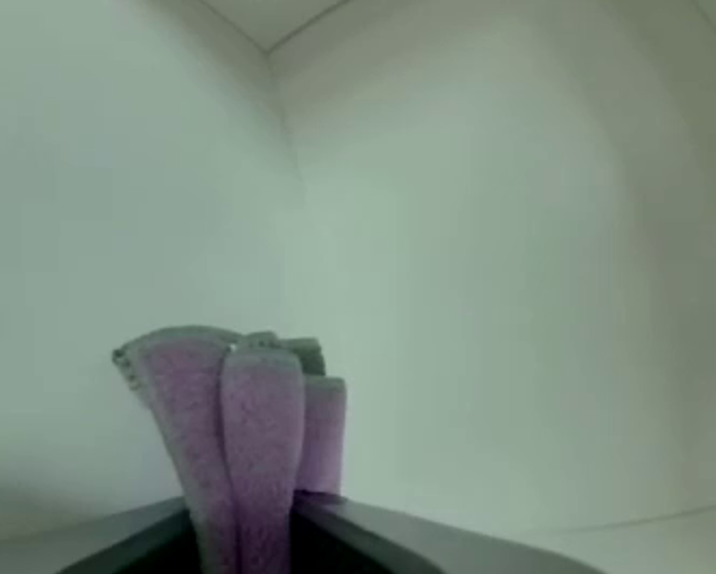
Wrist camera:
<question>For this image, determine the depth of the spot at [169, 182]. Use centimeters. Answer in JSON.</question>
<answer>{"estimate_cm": 12.8}</answer>
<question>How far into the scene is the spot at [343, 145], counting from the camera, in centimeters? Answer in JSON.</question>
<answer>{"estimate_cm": 23.5}</answer>
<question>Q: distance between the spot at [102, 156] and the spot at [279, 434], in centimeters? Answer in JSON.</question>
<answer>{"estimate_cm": 12.4}</answer>
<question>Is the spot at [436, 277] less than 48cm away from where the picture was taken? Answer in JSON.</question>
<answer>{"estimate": true}</answer>
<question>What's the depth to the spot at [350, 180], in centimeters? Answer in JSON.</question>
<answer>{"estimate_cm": 23.1}</answer>
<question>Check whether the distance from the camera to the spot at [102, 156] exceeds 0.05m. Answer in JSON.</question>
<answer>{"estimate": true}</answer>
